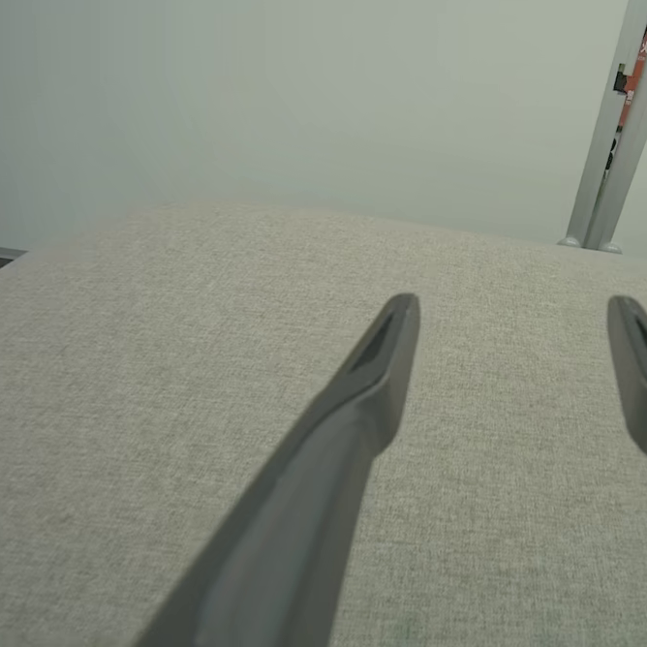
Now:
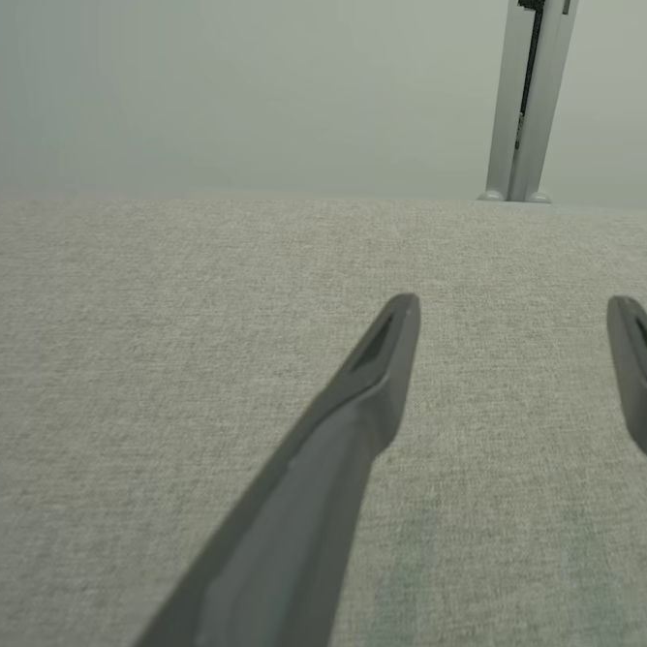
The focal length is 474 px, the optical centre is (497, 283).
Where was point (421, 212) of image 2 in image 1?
[532, 253]
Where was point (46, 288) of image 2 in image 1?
[299, 276]
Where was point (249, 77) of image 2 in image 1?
[389, 130]
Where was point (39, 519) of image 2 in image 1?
hidden
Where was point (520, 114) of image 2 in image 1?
[603, 177]
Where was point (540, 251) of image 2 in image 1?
[623, 291]
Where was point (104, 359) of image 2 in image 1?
[349, 325]
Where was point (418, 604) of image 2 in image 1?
[552, 481]
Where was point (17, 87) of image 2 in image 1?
[212, 121]
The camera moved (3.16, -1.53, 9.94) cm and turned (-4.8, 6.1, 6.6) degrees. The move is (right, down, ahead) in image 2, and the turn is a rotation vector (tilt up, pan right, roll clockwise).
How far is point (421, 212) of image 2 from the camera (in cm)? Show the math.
Same point in image 1: (532, 253)
Lens distortion: small
Corrected for the turn = (532, 253) rotated by (4.8, -6.1, -6.6) degrees = (476, 212)
Parallax in x = 476 - 421 = 55 px
Pixels from centre = 476 - 497 = -21 px
Depth = (focal length * move right - pixels from centre * move ahead) / parallax = (474 * 3.16 - (-21) * 9.94) / 55 = (1497.84 - (-208.74)) / 55 = 1706.58 / 55 = 31.0 cm
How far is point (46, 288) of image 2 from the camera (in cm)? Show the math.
Same point in image 1: (299, 276)
Lens distortion: too large to triangulate
Depth ≈ 20.1 cm
